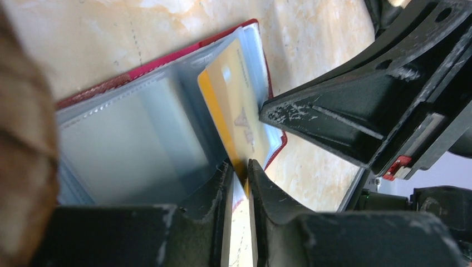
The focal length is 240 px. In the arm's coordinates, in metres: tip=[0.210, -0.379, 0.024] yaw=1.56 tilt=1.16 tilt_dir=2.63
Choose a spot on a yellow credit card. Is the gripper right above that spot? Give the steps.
Yellow credit card: at (225, 84)
Spot straight below the gripper: (225, 163)
Offset right in the image: about -0.021 m
Offset up in the image: about 0.044 m
Image right, in the arm's axes = (cos(yaw), sin(yaw)) = (cos(1.56), sin(1.56)) = (0.011, 1.000)
Image up, in the arm's axes = (-sin(yaw), cos(yaw)) = (-1.000, 0.011)
Move = offset right * image right + offset up * image up = -0.021 * (0.011, 1.000) + 0.044 * (-1.000, 0.011) = (-0.044, -0.021) m
Goal = tip + move = (0.210, -0.379) + (-0.044, -0.021) = (0.166, -0.400) m
Distance to move = sqrt((-0.044)^2 + (-0.021)^2) = 0.049 m
Lined up (within 0.02 m)? 0.049 >= 0.02, so no
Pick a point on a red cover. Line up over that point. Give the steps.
Red cover: at (134, 73)
Spot straight below the gripper: (225, 163)
Offset right in the image: about -0.063 m
Offset up in the image: about 0.044 m
Image right, in the arm's axes = (cos(yaw), sin(yaw)) = (cos(1.56), sin(1.56)) = (0.011, 1.000)
Image up, in the arm's axes = (-sin(yaw), cos(yaw)) = (-1.000, 0.011)
Move = offset right * image right + offset up * image up = -0.063 * (0.011, 1.000) + 0.044 * (-1.000, 0.011) = (-0.045, -0.063) m
Goal = tip + move = (0.210, -0.379) + (-0.045, -0.063) = (0.165, -0.442) m
Distance to move = sqrt((-0.045)^2 + (-0.063)^2) = 0.077 m
Lined up to begin with (within 0.02 m)? 0.077 >= 0.02, so no
